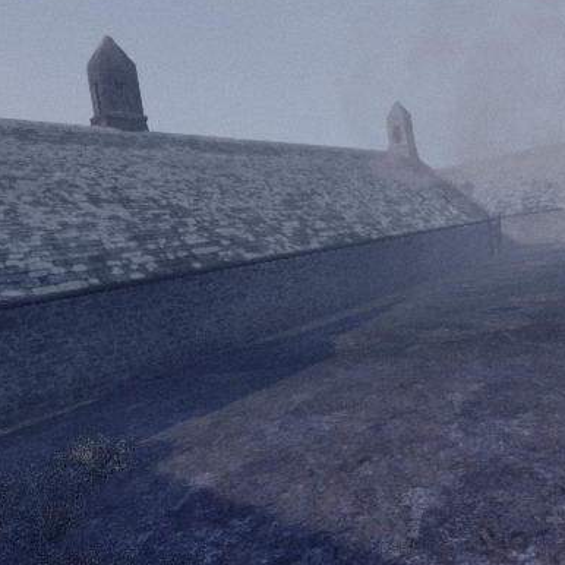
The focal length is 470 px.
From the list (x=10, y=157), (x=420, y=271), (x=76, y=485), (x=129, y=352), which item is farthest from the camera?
(x=420, y=271)

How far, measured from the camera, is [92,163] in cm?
1828

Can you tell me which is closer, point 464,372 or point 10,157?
point 464,372

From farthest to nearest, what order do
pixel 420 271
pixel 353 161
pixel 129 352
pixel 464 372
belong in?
pixel 353 161, pixel 420 271, pixel 129 352, pixel 464 372

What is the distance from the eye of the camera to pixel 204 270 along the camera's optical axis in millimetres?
15555

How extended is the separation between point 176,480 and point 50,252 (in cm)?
855

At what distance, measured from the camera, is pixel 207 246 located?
1655cm

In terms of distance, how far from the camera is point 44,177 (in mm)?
16352

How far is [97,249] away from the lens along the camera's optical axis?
14.4 meters

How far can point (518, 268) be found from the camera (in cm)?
2485

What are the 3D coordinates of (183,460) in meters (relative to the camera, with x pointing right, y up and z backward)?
(-1.59, -2.95, -8.28)

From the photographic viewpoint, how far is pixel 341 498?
242 inches

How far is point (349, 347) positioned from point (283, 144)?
55.7 ft

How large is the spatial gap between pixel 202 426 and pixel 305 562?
4904mm

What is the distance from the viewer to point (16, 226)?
45.9 ft

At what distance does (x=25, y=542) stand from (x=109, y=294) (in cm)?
781

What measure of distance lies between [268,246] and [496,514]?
45.2 feet

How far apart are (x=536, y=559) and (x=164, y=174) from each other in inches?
720

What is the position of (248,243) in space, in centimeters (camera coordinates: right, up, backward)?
(-119, 147, -1764)

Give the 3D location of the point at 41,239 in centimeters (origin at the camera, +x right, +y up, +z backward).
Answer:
(-653, 123, -1394)

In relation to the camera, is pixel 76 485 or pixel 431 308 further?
pixel 431 308

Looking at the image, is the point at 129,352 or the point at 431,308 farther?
the point at 431,308

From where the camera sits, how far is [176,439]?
925cm
